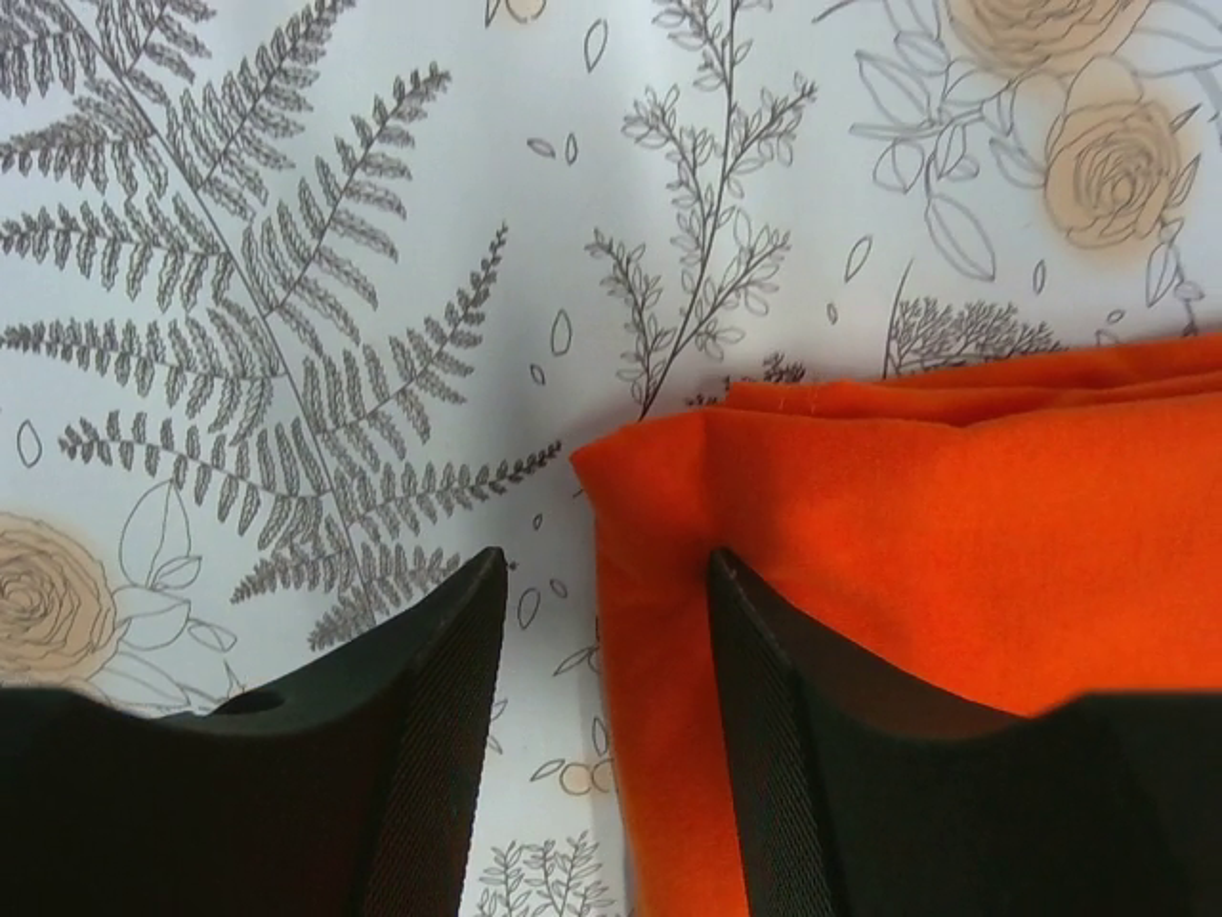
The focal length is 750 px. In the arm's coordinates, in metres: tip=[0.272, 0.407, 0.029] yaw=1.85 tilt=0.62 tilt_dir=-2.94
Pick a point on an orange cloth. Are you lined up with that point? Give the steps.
Orange cloth: at (1003, 526)
Spot straight below the gripper: (604, 562)
Error right in the image ≈ 0.072 m
Error up in the image ≈ 0.011 m
Image right, in the arm's axes = (cos(yaw), sin(yaw)) = (cos(1.85), sin(1.85)) = (-0.276, 0.961)
Image up, in the arm's axes = (-sin(yaw), cos(yaw)) = (-0.961, -0.276)
Move = error right × image right + error up × image up = 0.072 × (-0.276, 0.961) + 0.011 × (-0.961, -0.276) = (-0.030, 0.066) m
New position = tip + move = (0.272, 0.407) + (-0.030, 0.066) = (0.242, 0.473) m
Distance to move = √((-0.030)² + 0.066²) = 0.072 m
Lined up (within 0.02 m)? 0.072 ≥ 0.02, so no
